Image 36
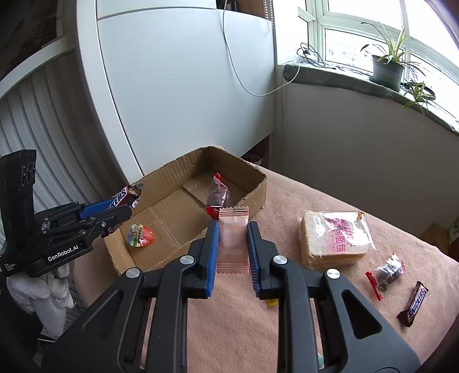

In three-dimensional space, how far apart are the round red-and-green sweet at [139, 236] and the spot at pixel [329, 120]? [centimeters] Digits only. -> 71.5
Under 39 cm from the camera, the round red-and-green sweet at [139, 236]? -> yes
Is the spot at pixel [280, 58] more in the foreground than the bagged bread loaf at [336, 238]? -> no
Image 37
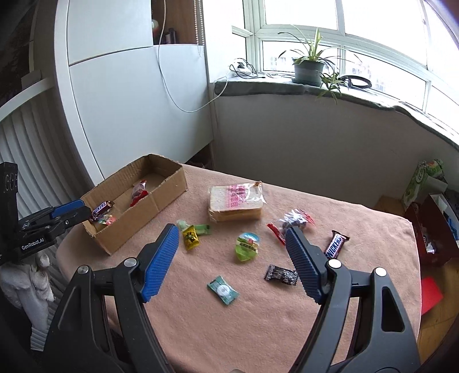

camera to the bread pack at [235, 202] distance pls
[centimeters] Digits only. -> 32.4
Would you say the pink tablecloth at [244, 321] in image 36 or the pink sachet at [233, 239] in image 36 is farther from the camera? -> pink tablecloth
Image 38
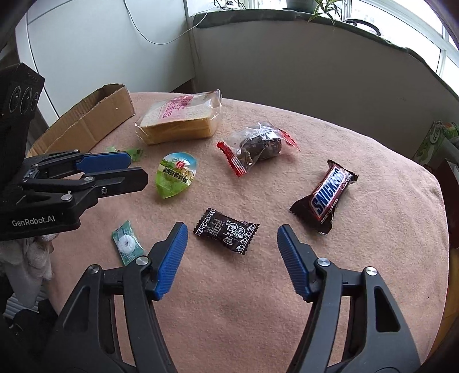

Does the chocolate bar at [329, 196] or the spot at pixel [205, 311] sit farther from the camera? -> chocolate bar at [329, 196]
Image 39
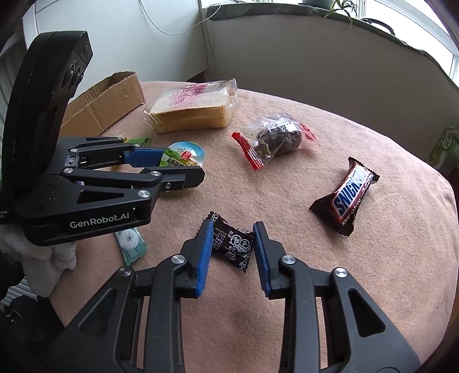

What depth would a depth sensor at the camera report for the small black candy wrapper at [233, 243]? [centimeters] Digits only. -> 11.5
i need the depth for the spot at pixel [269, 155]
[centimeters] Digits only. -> 16.0
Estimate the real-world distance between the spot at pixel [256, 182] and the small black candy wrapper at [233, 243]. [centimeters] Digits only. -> 6.3
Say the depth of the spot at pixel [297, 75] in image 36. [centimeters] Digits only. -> 56.7
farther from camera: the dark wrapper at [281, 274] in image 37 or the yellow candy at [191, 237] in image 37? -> yellow candy
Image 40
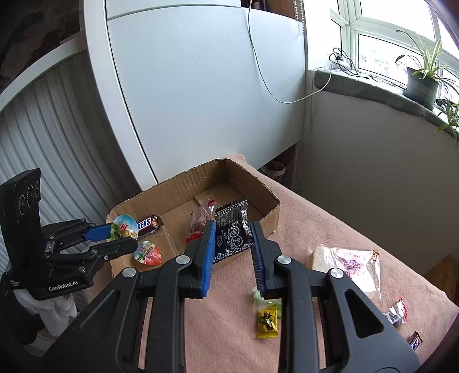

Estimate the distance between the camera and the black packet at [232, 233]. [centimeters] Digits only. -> 11.5
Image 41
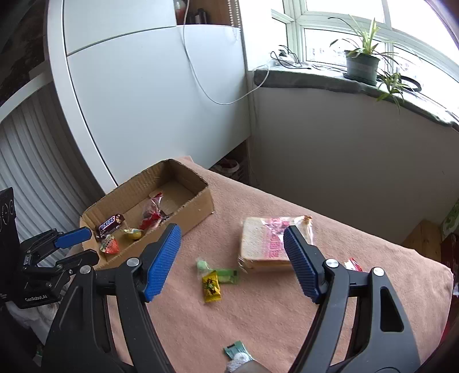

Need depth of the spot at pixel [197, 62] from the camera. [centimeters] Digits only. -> 45.4
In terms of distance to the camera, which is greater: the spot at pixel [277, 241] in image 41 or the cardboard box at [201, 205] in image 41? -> cardboard box at [201, 205] in image 41
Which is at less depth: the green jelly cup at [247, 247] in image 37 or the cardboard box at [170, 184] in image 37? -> green jelly cup
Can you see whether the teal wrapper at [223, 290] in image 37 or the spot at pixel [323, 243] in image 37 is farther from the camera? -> spot at pixel [323, 243] in image 37
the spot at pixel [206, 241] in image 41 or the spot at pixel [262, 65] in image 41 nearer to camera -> spot at pixel [206, 241] in image 41
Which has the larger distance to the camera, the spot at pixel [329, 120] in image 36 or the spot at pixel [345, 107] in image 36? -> spot at pixel [329, 120] in image 36
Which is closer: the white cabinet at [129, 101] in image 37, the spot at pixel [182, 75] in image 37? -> white cabinet at [129, 101] in image 37
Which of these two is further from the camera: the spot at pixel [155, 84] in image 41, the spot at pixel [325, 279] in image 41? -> spot at pixel [155, 84] in image 41
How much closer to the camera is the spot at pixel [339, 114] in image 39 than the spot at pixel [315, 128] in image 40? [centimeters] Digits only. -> 8.8
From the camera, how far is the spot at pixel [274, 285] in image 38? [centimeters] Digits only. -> 11.4
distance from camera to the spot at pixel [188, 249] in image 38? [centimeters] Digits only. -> 13.8
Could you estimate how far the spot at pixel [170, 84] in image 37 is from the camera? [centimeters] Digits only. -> 56.8
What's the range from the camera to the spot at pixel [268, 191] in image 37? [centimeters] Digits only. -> 40.0
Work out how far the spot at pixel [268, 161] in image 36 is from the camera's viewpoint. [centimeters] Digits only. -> 91.5
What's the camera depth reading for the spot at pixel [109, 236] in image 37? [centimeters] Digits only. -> 25.8
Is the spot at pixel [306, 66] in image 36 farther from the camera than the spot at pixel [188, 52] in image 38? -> no
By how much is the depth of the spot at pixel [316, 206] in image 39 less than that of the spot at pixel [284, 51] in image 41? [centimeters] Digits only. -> 65.0
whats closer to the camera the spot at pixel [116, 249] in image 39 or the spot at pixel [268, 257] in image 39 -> spot at pixel [268, 257] in image 39
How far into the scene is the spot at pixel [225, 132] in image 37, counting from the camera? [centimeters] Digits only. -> 89.6
